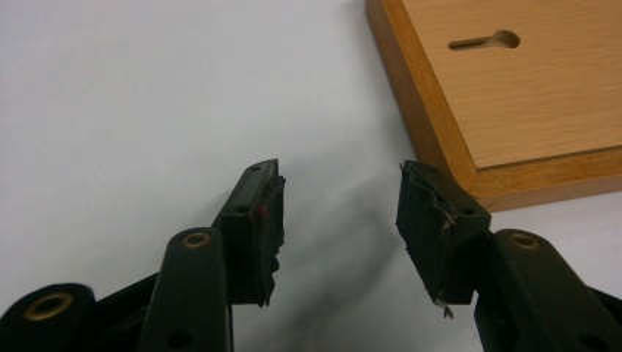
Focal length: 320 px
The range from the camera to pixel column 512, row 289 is 0.053 meters.
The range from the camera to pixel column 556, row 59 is 0.118 meters.
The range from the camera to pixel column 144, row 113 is 0.140 meters.
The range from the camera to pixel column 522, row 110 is 0.109 meters.
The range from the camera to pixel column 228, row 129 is 0.134 meters.
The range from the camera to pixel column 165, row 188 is 0.123 meters.
